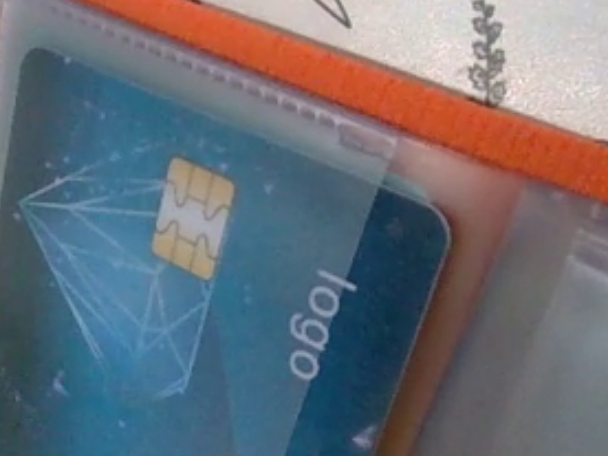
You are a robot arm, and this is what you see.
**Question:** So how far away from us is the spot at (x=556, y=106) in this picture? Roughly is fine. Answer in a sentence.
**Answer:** Its depth is about 8 centimetres.

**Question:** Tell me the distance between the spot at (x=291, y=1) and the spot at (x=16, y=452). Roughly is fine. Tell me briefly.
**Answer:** Around 7 centimetres.

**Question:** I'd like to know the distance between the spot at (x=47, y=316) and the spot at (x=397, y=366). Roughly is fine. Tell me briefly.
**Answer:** Looks like 5 centimetres.

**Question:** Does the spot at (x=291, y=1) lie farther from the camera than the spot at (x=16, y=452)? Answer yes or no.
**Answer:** No.

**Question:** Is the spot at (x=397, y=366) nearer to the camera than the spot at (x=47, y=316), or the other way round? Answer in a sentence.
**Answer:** Pretty sure it's the spot at (x=397, y=366).

